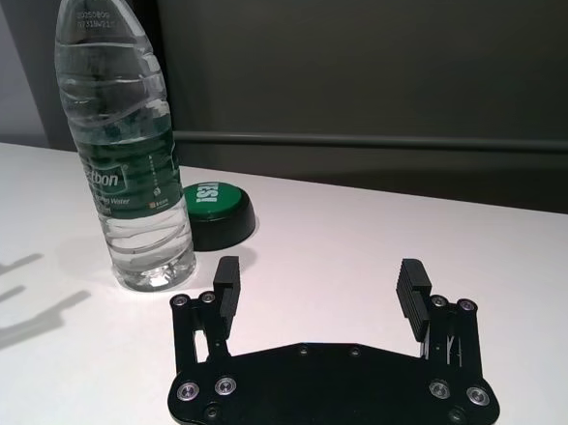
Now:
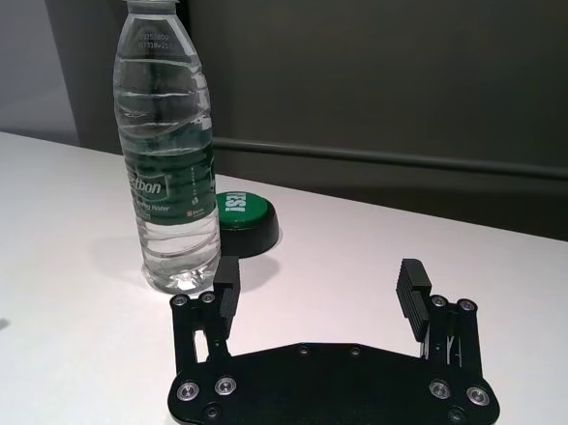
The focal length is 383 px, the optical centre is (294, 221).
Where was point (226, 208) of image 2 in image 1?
[197, 199]
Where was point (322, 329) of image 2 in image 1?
[301, 317]
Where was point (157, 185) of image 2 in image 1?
[114, 177]
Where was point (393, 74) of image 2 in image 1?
[369, 56]
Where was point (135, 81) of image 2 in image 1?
[79, 66]
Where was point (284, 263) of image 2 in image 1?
[263, 253]
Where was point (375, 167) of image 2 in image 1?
[358, 152]
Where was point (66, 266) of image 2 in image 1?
[32, 270]
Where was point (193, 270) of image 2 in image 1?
[164, 265]
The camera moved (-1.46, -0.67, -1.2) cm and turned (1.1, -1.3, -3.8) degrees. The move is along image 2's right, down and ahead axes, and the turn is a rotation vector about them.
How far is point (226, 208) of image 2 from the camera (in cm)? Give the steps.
Same point in image 1: (197, 199)
Lens distortion: small
With the camera's turn undone = (197, 199) rotated by (-1.1, 1.3, 3.8) degrees = (208, 200)
Parallax in x = 208 - 226 = -18 px
Pixels from centre = 208 - 294 = -86 px
Depth = (focal length * move right - pixels from centre * move ahead) / parallax = (383 * (-1.46) - (-86) * (-1.2)) / (-18) = (-559.18 - 103.2) / (-18) = -662.38 / (-18) = 36.8 cm
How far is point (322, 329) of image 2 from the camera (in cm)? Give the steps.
Same point in image 1: (301, 317)
Lens distortion: small
With the camera's turn undone = (301, 317) rotated by (-1.1, 1.3, 3.8) degrees = (303, 325)
Parallax in x = 303 - 322 = -19 px
Pixels from centre = 303 - 294 = 9 px
Depth = (focal length * move right - pixels from centre * move ahead) / parallax = (383 * (-1.46) - 9 * (-1.2)) / (-19) = (-559.18 - (-10.8)) / (-19) = -548.38 / (-19) = 28.9 cm
